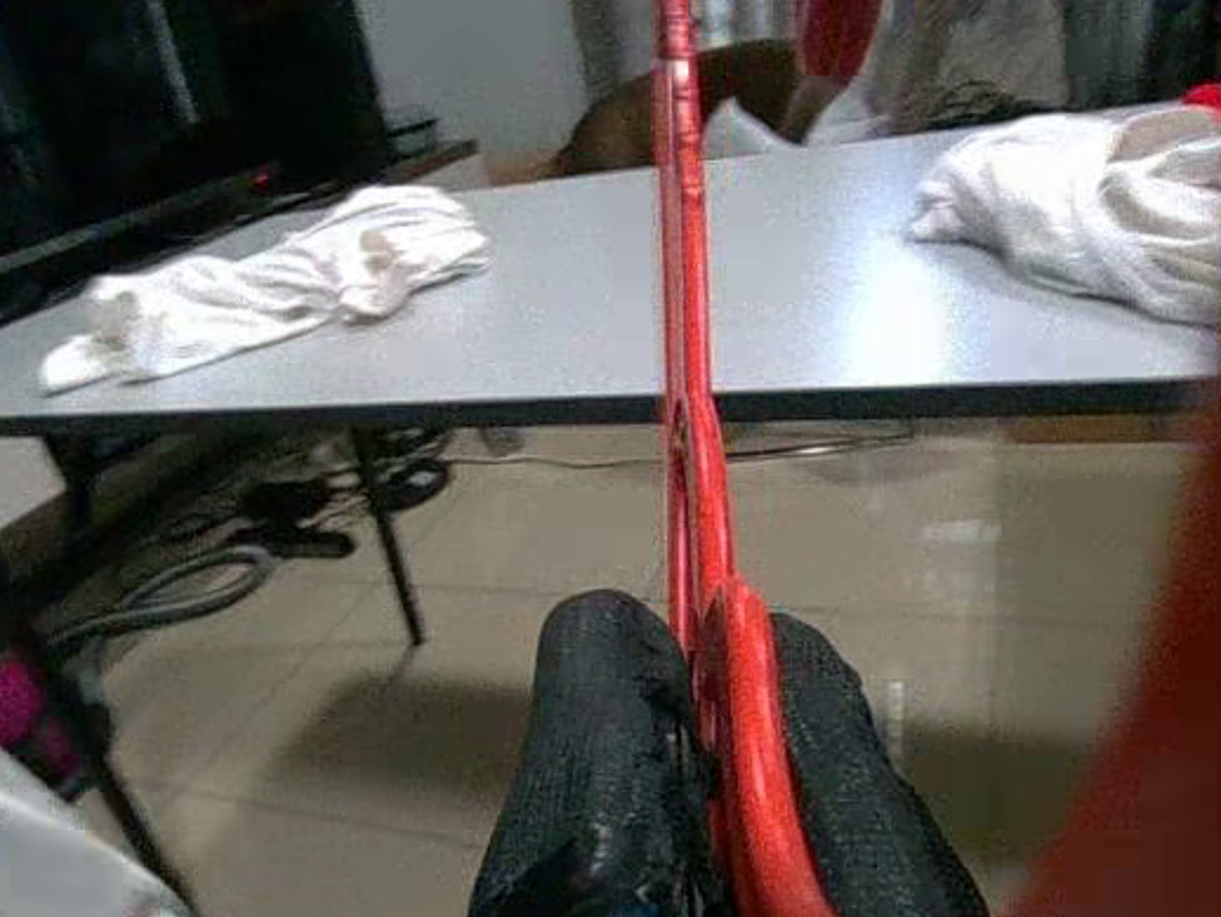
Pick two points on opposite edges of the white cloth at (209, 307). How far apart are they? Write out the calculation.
Real span ≈ 34.8 cm
Opposite edges: (43, 363), (472, 220)
Span in the image = √((472 − 43)² + (363 − 220)²) = 452 px
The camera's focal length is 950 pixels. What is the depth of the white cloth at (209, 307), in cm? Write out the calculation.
Depth = focal length × real span / span in the image = 950 × 34.8 / 452 = 73.1 cm
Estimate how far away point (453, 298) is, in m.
0.710
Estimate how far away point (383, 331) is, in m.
0.669
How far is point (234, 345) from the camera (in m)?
0.694
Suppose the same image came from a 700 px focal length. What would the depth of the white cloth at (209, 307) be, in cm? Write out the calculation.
Depth = focal length × real span / span in the image = 700 × 34.8 / 452 = 53.9 cm
